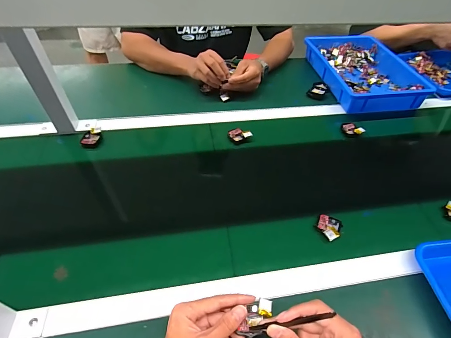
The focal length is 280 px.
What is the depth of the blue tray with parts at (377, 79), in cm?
85.5
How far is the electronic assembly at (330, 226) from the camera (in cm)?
50.3
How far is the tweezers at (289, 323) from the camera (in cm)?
32.3
